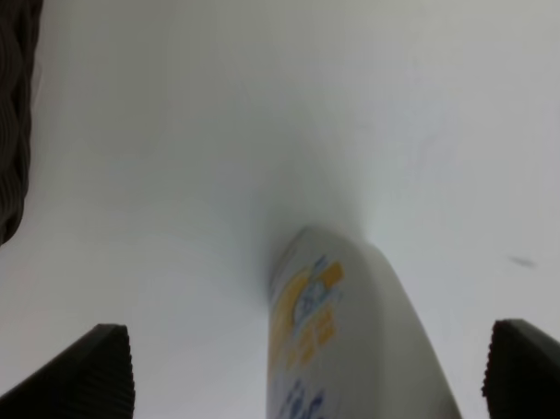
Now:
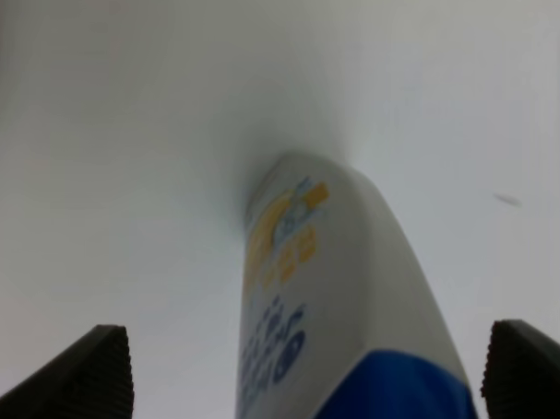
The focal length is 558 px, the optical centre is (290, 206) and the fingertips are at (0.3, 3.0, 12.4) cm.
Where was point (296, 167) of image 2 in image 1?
[314, 243]
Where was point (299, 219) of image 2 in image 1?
[317, 299]
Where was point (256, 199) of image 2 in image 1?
[278, 272]
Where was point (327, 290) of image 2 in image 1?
[344, 376]
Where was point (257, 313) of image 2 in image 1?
[281, 395]
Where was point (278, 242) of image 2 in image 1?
[298, 322]
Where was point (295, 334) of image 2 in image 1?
out of view
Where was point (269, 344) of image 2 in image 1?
out of view
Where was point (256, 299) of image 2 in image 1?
[280, 380]
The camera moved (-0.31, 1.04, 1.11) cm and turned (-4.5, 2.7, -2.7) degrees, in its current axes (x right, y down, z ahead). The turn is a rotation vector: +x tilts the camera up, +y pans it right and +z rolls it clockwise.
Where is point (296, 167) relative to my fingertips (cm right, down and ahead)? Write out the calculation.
Match in image 1: (314, 243)
Lens distortion: small
Corrected for the turn = (314, 243) rotated by (4.5, -2.7, 2.7) degrees = (287, 200)
Shift in y = 200 - 167 = 33 px
Pixels from centre = 200 - 206 = -6 px
Depth = (focal length * move down - pixels from centre * move ahead) / shift = (558 * 1.04 - (-6) * 1.11) / 33 = (580.32 - (-6.66)) / 33 = 586.98 / 33 = 17.8 cm
Right of the camera = (x - centre x) * depth / focal length = (296 - 290) * 17.8 / 558 = 0.2 cm
Down from the camera = (y - centre y) * depth / focal length = (167 - 206) * 17.8 / 558 = -1.2 cm
Offset = (right, down, depth) - fingertips = (0.2, -1.2, 17.8) - (0.3, 3.0, 12.4) = (-0.1, -4.2, 5.4) cm
Is that point where the fingertips would close? no
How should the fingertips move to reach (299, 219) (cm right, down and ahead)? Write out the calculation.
Match in image 1: (317, 299)
Lens distortion: small
Corrected for the turn = (317, 299) rotated by (4.5, -2.7, 2.7) degrees = (287, 255)
Shift in y = 255 - 219 = 36 px
Pixels from centre = 255 - 206 = 49 px
Depth = (focal length * move down - pixels from centre * move ahead) / shift = (558 * 1.04 - 49 * 1.11) / 36 = (580.32 - 54.39) / 36 = 525.93 / 36 = 14.6 cm
Right of the camera = (x - centre x) * depth / focal length = (299 - 290) * 14.6 / 558 = 0.2 cm
Down from the camera = (y - centre y) * depth / focal length = (219 - 206) * 14.6 / 558 = 0.3 cm
Offset = (right, down, depth) - fingertips = (0.2, 0.3, 14.6) - (0.3, 3.0, 12.4) = (-0.1, -2.7, 2.2) cm
Is that point where the fingertips would close? no
